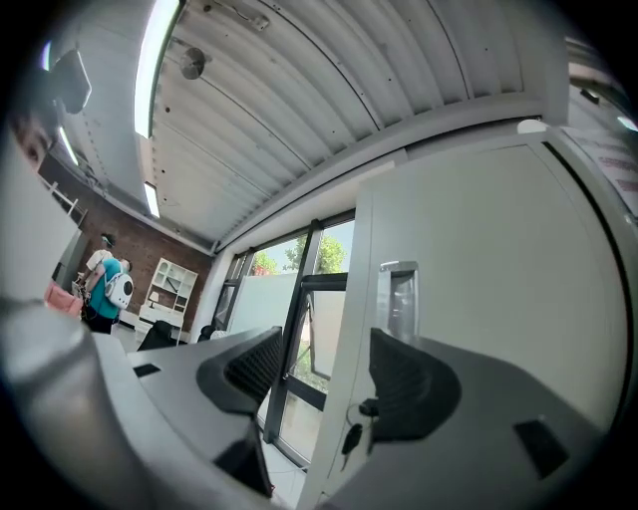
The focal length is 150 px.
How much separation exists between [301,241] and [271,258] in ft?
2.14

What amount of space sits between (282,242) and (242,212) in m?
0.92

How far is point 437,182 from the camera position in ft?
0.52

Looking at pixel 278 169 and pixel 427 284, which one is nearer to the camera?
pixel 427 284

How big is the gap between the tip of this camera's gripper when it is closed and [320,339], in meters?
1.27

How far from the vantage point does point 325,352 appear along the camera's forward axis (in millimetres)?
1110

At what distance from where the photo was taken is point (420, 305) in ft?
0.41

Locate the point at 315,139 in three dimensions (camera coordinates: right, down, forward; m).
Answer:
(-0.044, -0.982, 1.101)

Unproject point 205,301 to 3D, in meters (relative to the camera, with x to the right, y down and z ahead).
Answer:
(-2.511, 1.013, 2.758)

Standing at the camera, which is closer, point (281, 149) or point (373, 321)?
point (373, 321)

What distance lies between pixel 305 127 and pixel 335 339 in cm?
171.9

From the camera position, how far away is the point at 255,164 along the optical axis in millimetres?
1402

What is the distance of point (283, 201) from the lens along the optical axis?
1.60 metres

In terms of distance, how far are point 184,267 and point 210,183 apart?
2.90m

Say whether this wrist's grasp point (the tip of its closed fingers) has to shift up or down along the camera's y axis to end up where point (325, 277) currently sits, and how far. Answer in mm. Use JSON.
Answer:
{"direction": "down", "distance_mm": 123}

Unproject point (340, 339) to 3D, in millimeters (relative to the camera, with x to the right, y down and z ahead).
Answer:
(24, 100, 165)

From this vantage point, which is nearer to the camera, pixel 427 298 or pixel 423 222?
pixel 427 298

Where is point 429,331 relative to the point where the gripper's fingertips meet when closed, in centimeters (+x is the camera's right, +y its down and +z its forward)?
(10.3, 1.4, 0.1)

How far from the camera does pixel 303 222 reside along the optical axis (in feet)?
5.63

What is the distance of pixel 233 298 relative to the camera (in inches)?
95.39

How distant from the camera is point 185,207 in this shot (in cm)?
233.0

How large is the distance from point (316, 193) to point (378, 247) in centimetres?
126.1

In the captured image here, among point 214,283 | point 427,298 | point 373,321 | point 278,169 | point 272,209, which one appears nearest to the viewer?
point 427,298

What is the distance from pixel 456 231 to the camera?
0.12 metres

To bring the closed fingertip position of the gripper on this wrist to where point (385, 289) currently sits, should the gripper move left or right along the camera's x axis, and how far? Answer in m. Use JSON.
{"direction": "right", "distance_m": 0.077}

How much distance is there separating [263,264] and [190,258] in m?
2.86

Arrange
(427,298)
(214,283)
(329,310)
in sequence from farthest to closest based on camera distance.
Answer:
(214,283), (329,310), (427,298)
